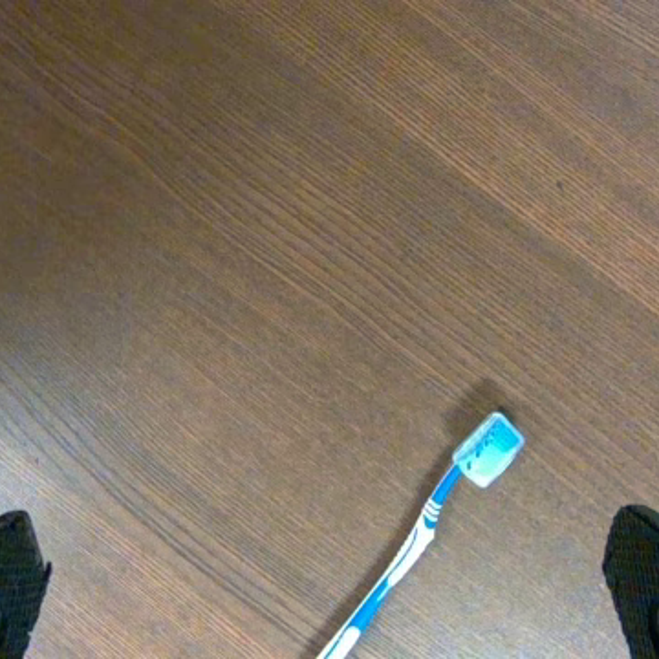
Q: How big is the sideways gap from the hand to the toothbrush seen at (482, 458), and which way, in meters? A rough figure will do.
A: right by 0.08
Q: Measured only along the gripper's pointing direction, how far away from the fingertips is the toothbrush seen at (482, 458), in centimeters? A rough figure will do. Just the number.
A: 19
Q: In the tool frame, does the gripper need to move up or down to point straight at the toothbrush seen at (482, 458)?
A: down
